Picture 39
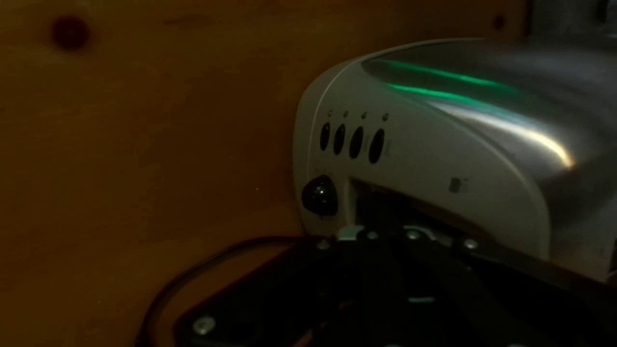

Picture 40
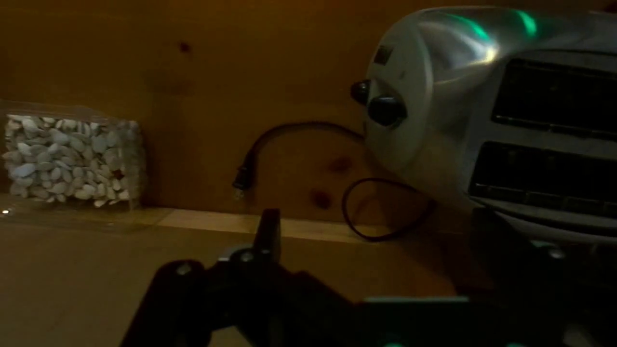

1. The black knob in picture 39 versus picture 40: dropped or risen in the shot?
dropped
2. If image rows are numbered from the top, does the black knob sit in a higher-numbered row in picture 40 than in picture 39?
no
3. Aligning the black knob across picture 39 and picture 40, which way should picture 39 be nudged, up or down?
up
